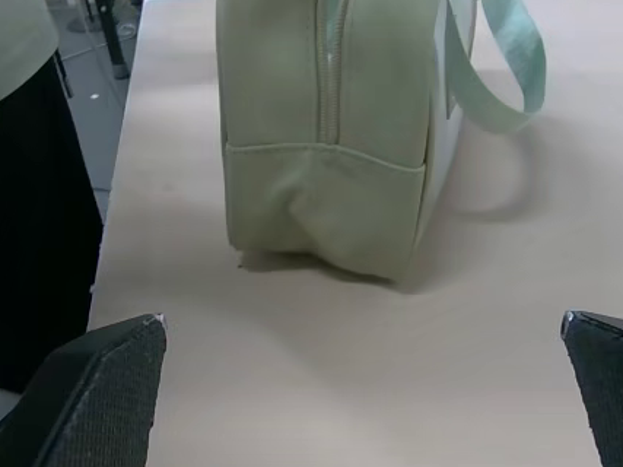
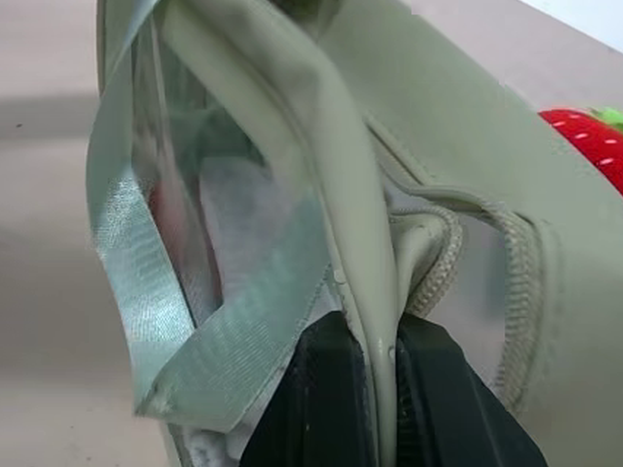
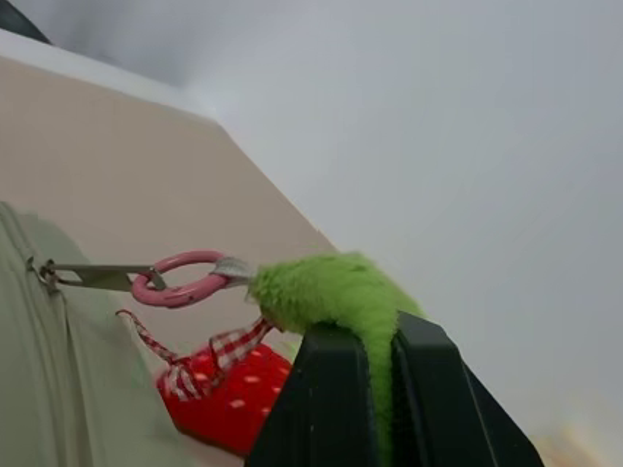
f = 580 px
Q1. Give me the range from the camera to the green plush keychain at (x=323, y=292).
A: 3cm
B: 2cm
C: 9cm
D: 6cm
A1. C

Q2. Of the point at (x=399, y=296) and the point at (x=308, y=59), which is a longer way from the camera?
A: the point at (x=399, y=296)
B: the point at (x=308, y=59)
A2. B

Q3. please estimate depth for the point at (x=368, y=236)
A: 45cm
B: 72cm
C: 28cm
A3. B

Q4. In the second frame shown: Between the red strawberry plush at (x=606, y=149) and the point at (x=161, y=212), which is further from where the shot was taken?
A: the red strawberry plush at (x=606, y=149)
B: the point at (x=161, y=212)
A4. A

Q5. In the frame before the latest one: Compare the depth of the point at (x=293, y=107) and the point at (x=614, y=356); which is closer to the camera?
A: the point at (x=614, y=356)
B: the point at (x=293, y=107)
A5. A

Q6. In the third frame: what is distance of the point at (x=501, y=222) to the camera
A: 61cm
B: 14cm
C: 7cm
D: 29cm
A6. A

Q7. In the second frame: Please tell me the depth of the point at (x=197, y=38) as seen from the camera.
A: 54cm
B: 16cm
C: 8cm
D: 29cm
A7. B

